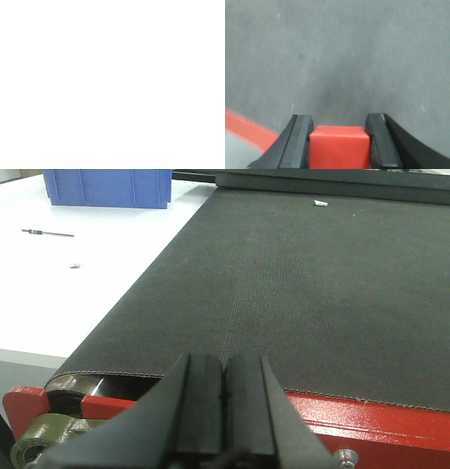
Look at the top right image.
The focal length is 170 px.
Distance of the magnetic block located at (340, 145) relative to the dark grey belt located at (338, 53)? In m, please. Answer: ~0.248 metres
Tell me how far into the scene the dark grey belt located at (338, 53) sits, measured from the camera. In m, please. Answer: ~0.328 metres
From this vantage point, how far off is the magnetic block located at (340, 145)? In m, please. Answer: ~0.095 metres
